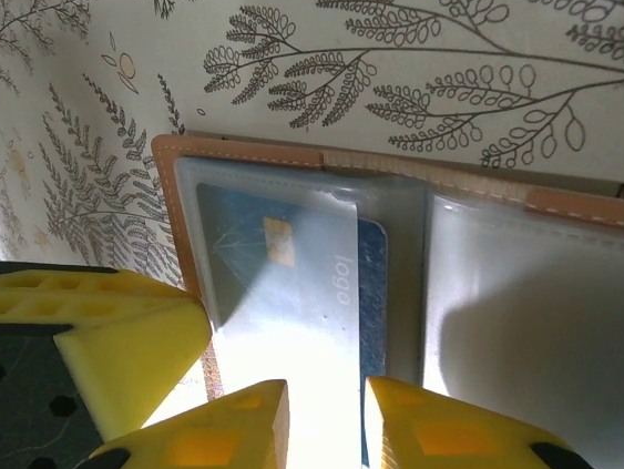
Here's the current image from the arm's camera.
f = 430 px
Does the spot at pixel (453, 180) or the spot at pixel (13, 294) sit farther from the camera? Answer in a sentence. Looking at the spot at pixel (453, 180) and the spot at pixel (13, 294), the one further back is the spot at pixel (13, 294).
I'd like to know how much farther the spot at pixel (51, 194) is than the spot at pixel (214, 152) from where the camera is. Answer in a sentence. Relative to the camera, the spot at pixel (51, 194) is deeper than the spot at pixel (214, 152) by 9.1 cm.
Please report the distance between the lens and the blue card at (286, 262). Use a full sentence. The camera's distance to the blue card at (286, 262) comes out to 10.1 cm.
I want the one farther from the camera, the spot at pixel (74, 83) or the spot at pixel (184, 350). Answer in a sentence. As for the spot at pixel (74, 83) and the spot at pixel (184, 350), the farther away is the spot at pixel (74, 83).
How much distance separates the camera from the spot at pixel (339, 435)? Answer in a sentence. The distance from the camera to the spot at pixel (339, 435) is 11.8 cm.
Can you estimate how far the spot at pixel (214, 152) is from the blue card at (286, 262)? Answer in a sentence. The blue card at (286, 262) and the spot at pixel (214, 152) are 3.7 cm apart.
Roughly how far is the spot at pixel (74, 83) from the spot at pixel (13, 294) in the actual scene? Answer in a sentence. In the real scene, the spot at pixel (74, 83) and the spot at pixel (13, 294) are separated by 7.8 cm, point to point.
